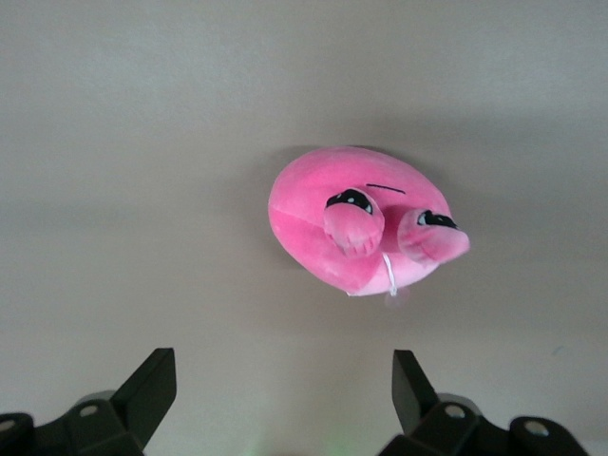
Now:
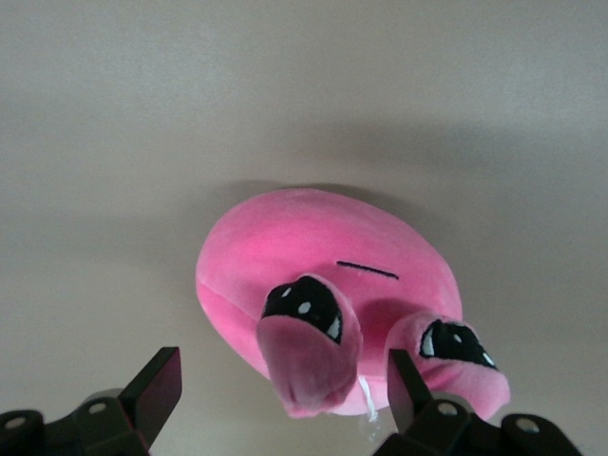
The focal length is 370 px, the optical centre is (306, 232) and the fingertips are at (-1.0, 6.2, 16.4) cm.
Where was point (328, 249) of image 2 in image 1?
[360, 177]
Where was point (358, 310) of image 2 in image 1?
[378, 210]
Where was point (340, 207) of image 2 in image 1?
[366, 154]
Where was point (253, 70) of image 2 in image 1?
[298, 66]
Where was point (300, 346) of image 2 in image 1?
[351, 215]
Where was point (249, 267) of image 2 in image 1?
[310, 192]
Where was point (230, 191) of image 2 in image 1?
[284, 155]
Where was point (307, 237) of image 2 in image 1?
[346, 171]
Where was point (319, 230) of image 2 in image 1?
[354, 166]
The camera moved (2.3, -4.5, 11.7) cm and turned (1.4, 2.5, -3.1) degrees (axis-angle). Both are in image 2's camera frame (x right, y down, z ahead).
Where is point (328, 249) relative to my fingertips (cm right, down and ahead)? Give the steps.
Same point in image 1: (360, 177)
Lens distortion: small
Without the rotation = (360, 177) rotated by (-1.4, -2.5, 3.1) degrees = (346, 189)
Disparity in y = 189 - 249 = -60 px
Pixels from centre = 189 - 232 = -43 px
Depth = (focal length * move down - pixels from centre * move ahead) / disparity = (370 * (-4.5) - (-43) * 11.7) / (-60) = (-1665 - (-503.1)) / (-60) = -1161.9 / (-60) = 19.4 cm
Right of the camera = (x - centre x) * depth / focal length = (328 - 306) * 19.4 / 370 = 1.2 cm
Down from the camera = (y - centre y) * depth / focal length = (249 - 232) * 19.4 / 370 = 0.9 cm
Offset = (right, down, depth) - fingertips = (1.2, 0.9, 19.4) - (-1.0, 6.2, 16.4) = (2.2, -5.3, 3.0) cm
Between the fingers? no
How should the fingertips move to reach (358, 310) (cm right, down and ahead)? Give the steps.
Same point in image 1: (378, 210)
Lens distortion: small
Without the rotation = (378, 210) rotated by (-1.4, -2.5, 3.1) degrees = (362, 223)
Disparity in y = 223 - 310 = -87 px
Pixels from centre = 223 - 232 = -9 px
Depth = (focal length * move down - pixels from centre * move ahead) / disparity = (370 * (-4.5) - (-9) * 11.7) / (-87) = (-1665 - (-105.3)) / (-87) = -1559.7 / (-87) = 17.9 cm
Right of the camera = (x - centre x) * depth / focal length = (358 - 306) * 17.9 / 370 = 2.5 cm
Down from the camera = (y - centre y) * depth / focal length = (310 - 232) * 17.9 / 370 = 3.8 cm
Offset = (right, down, depth) - fingertips = (2.5, 3.8, 17.9) - (-1.0, 6.2, 16.4) = (3.5, -2.4, 1.5) cm
Between the fingers? no
